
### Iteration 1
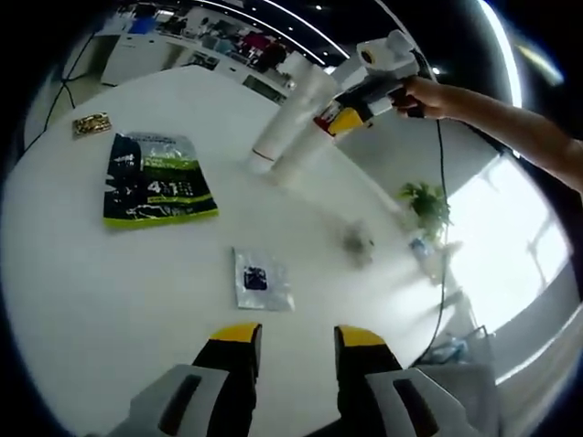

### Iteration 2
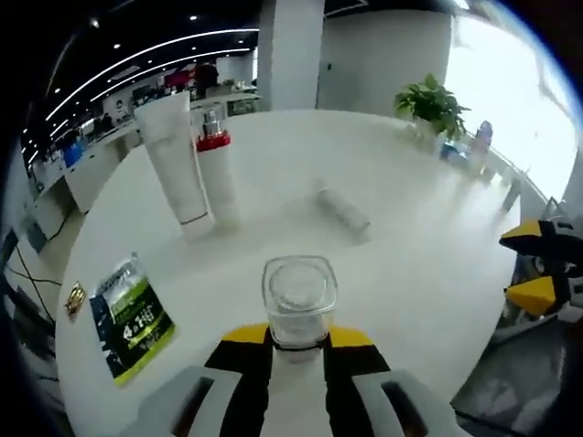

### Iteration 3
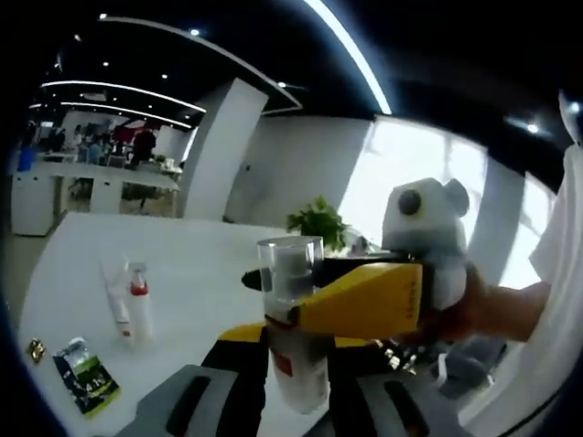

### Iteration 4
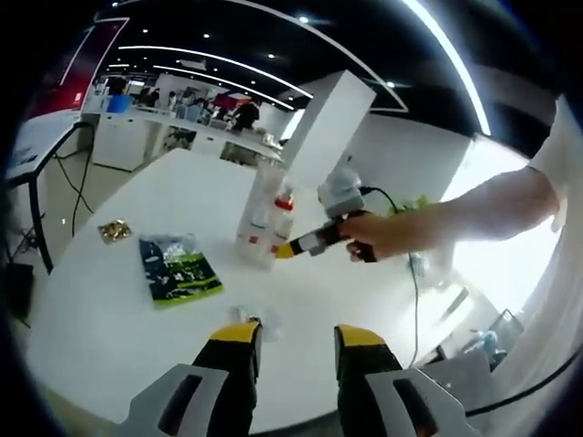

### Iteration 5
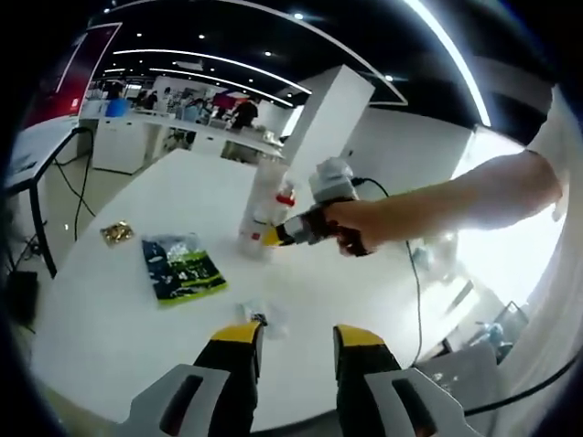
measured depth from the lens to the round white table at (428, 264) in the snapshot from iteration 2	215 mm
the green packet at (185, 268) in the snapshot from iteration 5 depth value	273 mm
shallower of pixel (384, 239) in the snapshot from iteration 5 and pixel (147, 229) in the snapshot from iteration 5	pixel (384, 239) in the snapshot from iteration 5
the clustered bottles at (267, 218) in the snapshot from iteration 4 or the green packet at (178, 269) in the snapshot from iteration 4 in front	the green packet
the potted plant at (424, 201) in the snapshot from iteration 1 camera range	884 mm
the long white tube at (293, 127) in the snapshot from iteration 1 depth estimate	250 mm
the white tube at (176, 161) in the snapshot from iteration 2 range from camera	171 mm
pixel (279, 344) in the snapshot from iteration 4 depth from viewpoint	233 mm
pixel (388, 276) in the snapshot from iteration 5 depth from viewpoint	560 mm
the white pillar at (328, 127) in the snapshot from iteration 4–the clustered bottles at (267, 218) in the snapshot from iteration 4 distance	2690 mm
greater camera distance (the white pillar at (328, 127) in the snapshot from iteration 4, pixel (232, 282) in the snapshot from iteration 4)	the white pillar at (328, 127) in the snapshot from iteration 4
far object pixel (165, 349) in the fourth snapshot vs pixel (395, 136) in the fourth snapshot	pixel (395, 136) in the fourth snapshot
